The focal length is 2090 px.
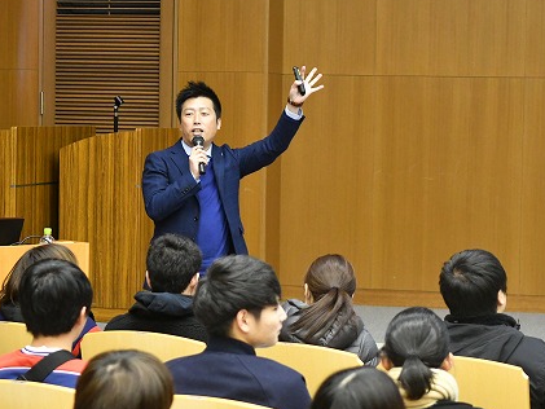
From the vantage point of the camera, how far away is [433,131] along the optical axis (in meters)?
14.9

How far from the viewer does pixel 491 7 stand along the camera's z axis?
14.8 metres

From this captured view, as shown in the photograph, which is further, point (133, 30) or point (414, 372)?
point (133, 30)

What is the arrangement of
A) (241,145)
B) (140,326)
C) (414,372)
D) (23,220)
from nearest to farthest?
(414,372) < (140,326) < (23,220) < (241,145)

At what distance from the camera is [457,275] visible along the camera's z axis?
684 centimetres

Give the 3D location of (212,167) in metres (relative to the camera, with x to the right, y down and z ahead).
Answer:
(-0.26, -0.16, 9.14)

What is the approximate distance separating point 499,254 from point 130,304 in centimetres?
344

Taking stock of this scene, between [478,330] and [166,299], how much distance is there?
40.9 inches

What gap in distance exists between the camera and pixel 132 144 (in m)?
12.3

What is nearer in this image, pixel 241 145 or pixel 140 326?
pixel 140 326

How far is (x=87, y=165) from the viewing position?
40.9 feet

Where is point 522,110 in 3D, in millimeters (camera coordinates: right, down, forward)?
(1760, -661, 14740)

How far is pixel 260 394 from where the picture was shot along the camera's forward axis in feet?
16.6

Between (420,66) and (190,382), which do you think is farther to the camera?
(420,66)

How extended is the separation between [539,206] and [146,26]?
304 centimetres

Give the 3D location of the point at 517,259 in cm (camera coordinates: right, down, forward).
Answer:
(173, 39, 1476)

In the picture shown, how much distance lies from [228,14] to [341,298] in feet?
24.0

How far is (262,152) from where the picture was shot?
930cm

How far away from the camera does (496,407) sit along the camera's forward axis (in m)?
6.15

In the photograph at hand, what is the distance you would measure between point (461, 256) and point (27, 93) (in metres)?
8.47

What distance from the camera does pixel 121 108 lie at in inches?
585

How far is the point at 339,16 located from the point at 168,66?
4.33 ft

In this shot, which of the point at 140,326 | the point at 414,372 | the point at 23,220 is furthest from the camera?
the point at 23,220
